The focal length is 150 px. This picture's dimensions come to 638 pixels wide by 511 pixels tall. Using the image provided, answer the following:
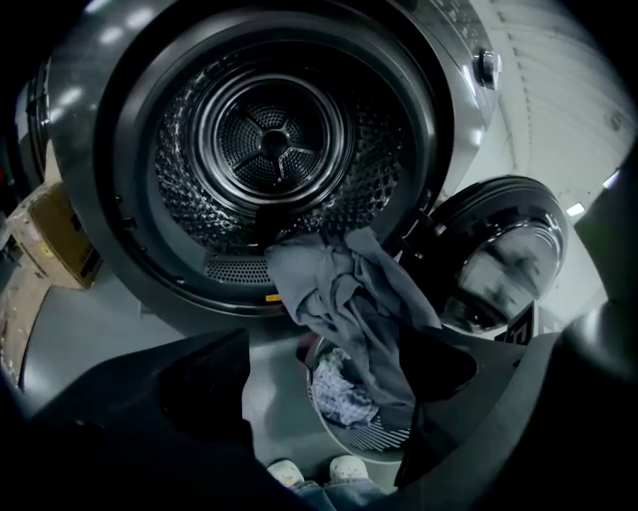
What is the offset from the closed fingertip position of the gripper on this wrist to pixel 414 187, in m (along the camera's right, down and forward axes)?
(0.137, -0.162, 0.099)

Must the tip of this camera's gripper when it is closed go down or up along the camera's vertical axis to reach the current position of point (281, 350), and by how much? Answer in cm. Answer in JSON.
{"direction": "down", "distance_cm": 26.8}

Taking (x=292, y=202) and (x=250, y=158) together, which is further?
(x=292, y=202)

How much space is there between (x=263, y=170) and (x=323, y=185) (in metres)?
0.246

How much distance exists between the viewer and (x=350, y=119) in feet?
1.378

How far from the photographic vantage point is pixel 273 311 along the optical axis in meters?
0.303

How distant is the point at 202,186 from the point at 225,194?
8.8cm

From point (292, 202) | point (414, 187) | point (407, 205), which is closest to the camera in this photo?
point (414, 187)

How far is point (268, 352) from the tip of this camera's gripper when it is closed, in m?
0.464

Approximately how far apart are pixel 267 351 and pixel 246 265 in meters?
0.349

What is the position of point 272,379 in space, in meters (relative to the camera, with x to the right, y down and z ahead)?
(-0.160, 0.396, 0.386)

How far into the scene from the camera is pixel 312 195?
0.613m

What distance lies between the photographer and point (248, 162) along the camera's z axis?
1.517ft

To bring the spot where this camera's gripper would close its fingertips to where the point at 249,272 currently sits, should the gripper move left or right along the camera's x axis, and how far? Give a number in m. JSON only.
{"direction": "left", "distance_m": 0.145}

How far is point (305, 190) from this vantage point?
1.980 feet

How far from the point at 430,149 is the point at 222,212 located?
617 mm

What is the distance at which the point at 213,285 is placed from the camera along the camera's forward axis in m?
0.218

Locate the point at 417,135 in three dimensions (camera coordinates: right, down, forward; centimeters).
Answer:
(11.7, -14.9, 14.1)

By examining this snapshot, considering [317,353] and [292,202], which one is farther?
[292,202]

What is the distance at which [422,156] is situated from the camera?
164 millimetres

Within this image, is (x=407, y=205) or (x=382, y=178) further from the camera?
(x=382, y=178)

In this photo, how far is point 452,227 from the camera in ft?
0.685

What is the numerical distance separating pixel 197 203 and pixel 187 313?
347 millimetres

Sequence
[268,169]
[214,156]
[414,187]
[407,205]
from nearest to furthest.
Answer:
[414,187]
[407,205]
[214,156]
[268,169]

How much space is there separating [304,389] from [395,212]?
1.851 feet

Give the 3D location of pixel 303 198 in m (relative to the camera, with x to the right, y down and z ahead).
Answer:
(-0.083, -0.239, 0.611)

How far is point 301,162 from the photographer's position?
0.531 m
